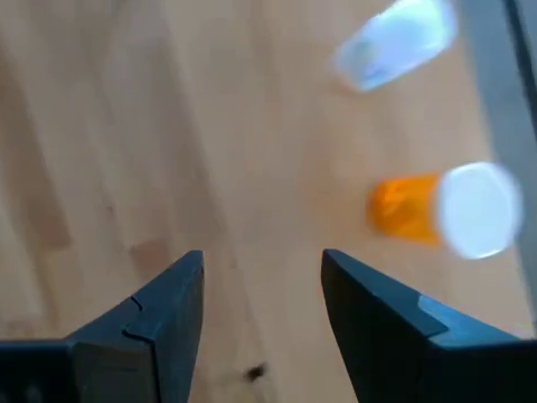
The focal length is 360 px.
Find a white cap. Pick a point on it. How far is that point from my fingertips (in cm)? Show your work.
Where the fingertips would meet: at (269, 264), depth: about 10.9 cm
White cap: at (479, 199), depth: about 17.7 cm
Forward = object depth - fingertip depth = 17.7 - 10.9 = 6.8 cm
Right of the fingertips: about 11.0 cm
Down from the fingertips: about -2.0 cm
Total distance = sqrt(forward^2 + right^2 + down^2) = sqrt(6.8^2 + 11.0^2 + (-2.0)^2) = 13.1 cm
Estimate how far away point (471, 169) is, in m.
0.176
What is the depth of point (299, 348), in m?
0.382
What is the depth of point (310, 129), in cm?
22.6
